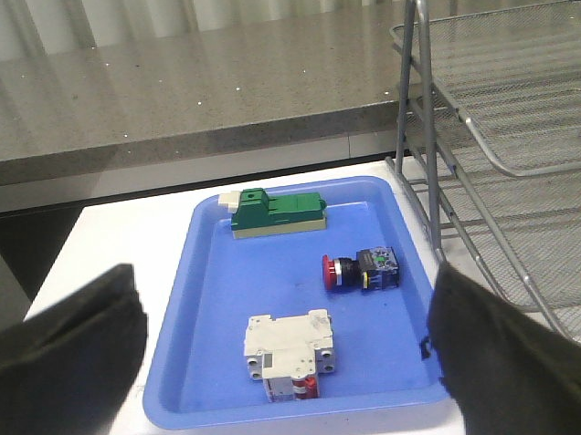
The white block at (289, 346) and the green block at (277, 214) sit about 20.3 cm from each other.
Along the camera's viewing axis, point (441, 33) is 59.5 cm out.
The depth of the white block at (289, 346) is 38.5 cm.
In this photo, of point (215, 99) and the green block at (277, 214), the one closer to the camera is the green block at (277, 214).
Point (441, 33) and the button at (359, 270) are 35.5 cm apart.
Looking through the camera, the button at (359, 270) is about 46.6 cm away.
